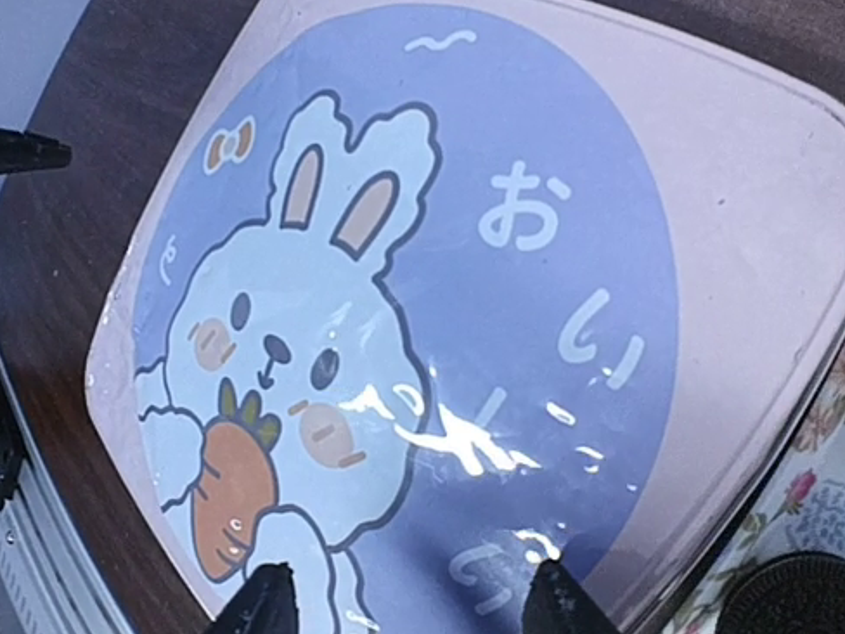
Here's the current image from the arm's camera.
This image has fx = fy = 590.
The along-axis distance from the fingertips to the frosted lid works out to 1.3 inches.
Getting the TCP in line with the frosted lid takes 0.6 inches to the right and 1.7 inches up.
